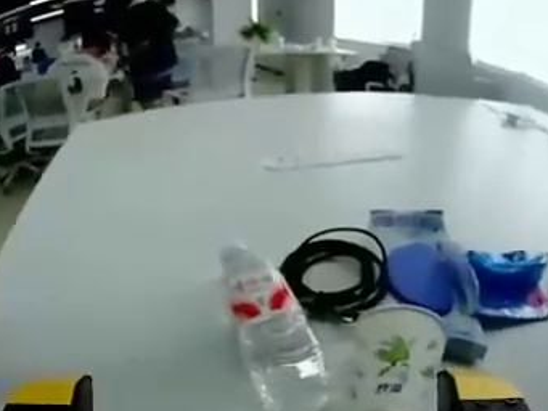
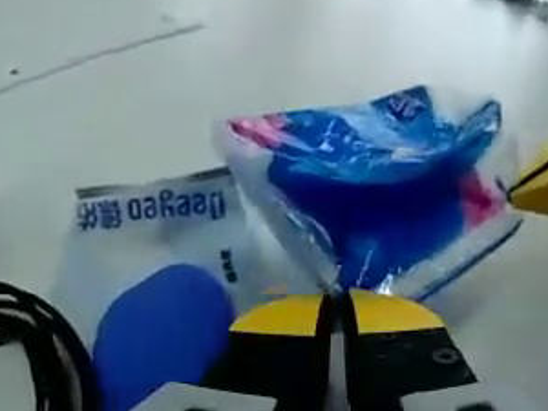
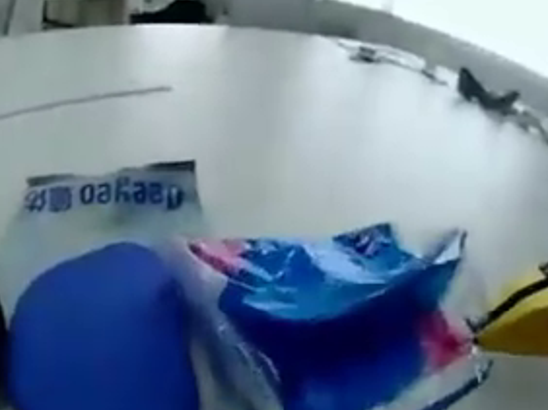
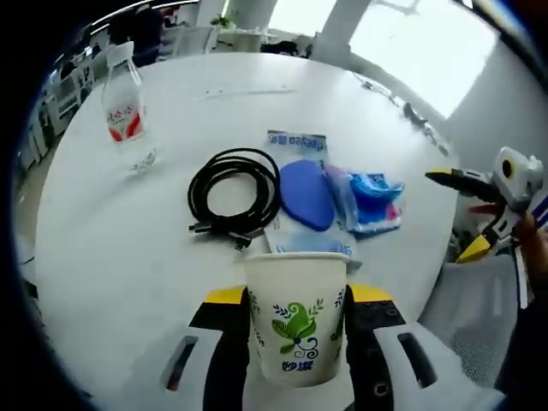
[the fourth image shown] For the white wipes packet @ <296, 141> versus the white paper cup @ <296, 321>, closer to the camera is the white paper cup.
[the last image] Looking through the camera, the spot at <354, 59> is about 183cm away.
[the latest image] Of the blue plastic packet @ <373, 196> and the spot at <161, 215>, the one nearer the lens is the spot at <161, 215>.
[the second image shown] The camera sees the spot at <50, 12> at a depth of 42cm.
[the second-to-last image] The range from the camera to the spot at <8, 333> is 13cm.
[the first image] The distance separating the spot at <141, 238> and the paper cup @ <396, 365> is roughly 33cm.
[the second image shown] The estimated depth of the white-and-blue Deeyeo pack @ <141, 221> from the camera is 21cm.
